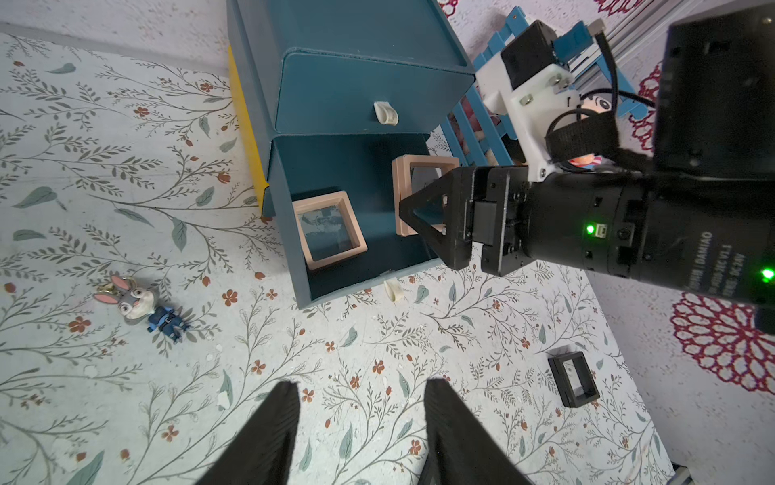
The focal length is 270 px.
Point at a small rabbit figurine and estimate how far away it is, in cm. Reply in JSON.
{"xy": [135, 300], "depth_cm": 25.1}
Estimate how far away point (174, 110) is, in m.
0.361
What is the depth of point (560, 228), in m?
0.168
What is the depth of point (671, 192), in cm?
13.5
